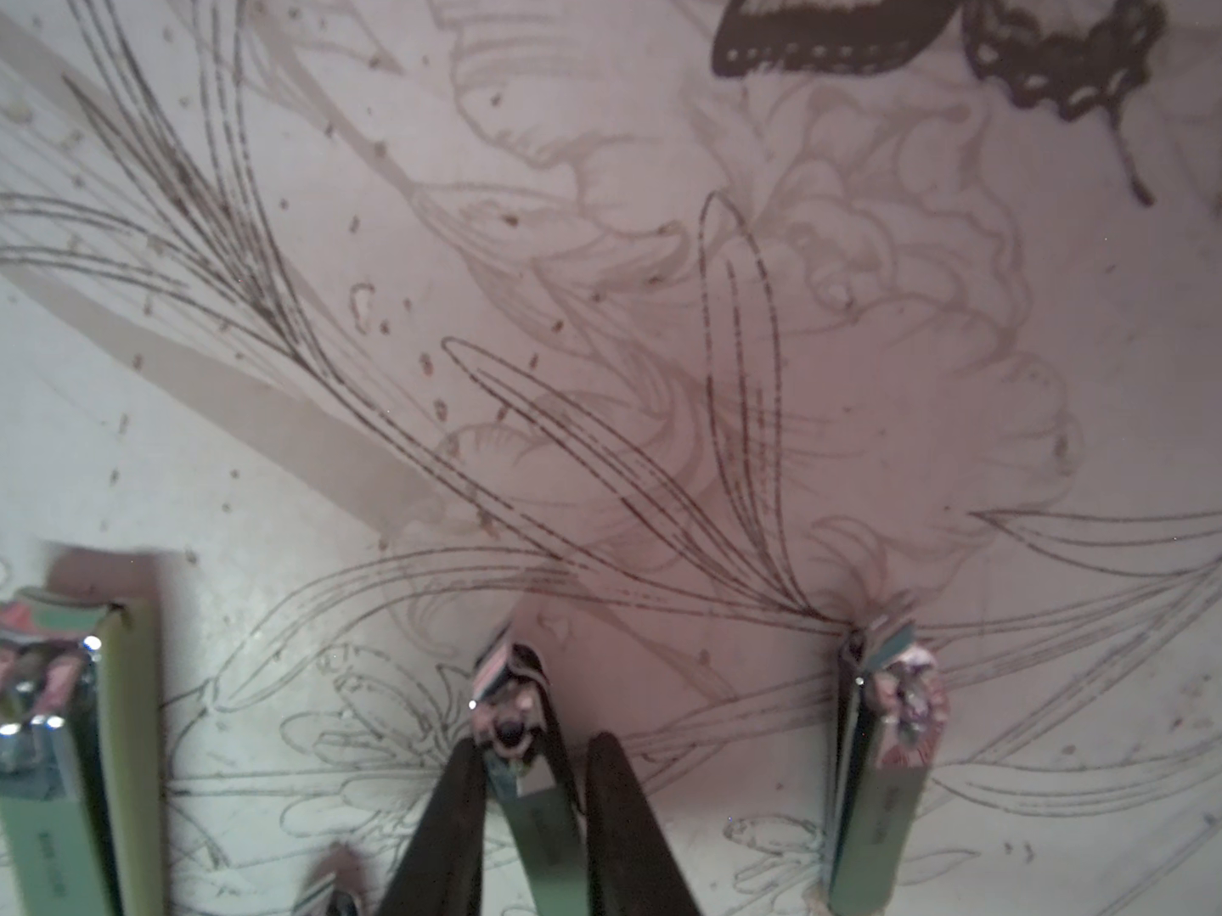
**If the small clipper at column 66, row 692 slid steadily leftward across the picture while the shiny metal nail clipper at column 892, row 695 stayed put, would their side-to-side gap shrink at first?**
no

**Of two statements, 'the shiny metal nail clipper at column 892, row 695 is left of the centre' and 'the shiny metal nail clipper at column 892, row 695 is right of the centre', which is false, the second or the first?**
the first

